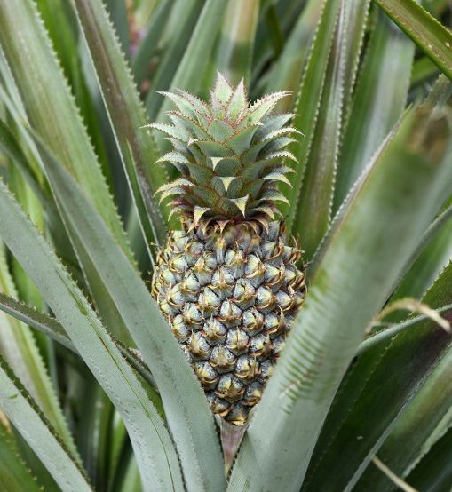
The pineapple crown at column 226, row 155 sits 26 inches from the camera.
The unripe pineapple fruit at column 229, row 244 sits 26 inches from the camera.
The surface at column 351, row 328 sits 18 inches from the camera.
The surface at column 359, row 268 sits 17 inches from the camera.
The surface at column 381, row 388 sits 27 inches from the camera.
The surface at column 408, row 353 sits 27 inches from the camera.
